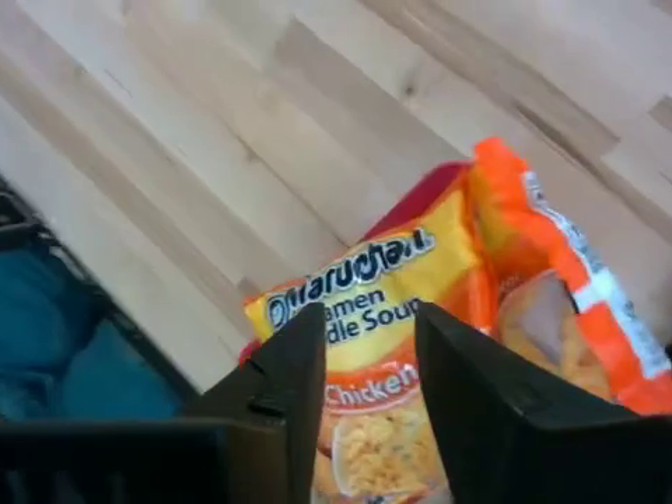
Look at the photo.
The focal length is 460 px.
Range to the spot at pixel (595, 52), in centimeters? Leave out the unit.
23.9
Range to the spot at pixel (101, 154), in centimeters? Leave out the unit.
38.3
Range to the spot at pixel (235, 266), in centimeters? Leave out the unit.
34.9
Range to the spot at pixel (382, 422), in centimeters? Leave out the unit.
18.7
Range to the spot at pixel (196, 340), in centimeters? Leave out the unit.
37.5
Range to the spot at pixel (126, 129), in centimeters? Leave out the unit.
36.9
